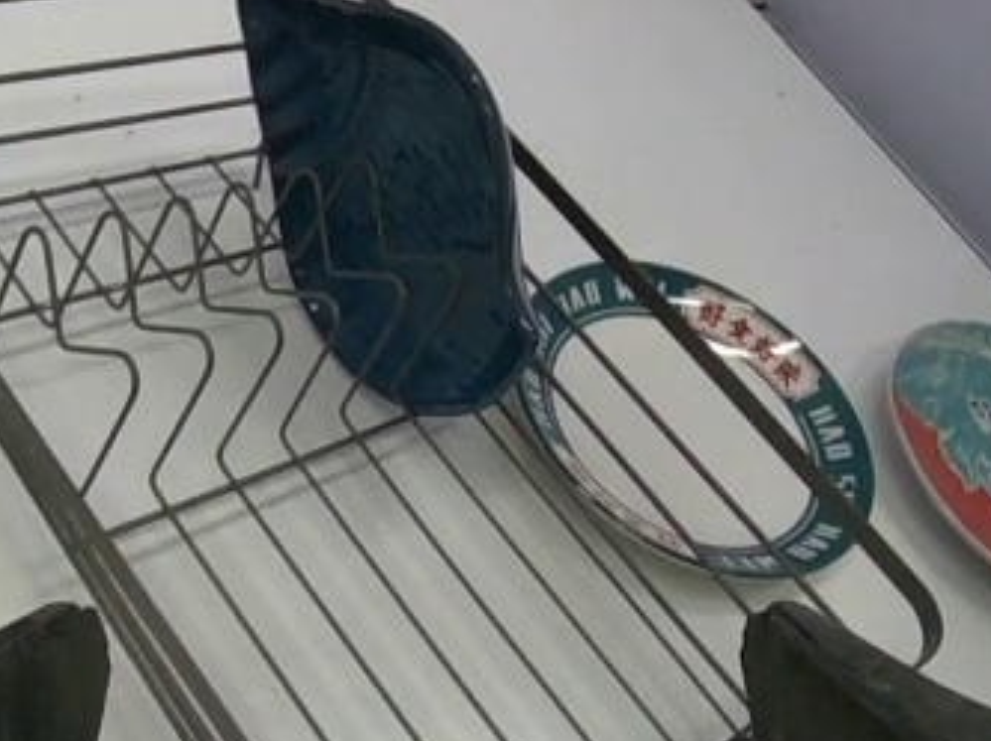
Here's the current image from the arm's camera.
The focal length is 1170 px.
### If someone slid the dark blue plate at (391, 174) over to the dish rack at (456, 709), would it travel up or down in the frame?
down

### Would shifting the dark blue plate at (391, 174) to the right be the way to align it with the stationary gripper?
Yes.

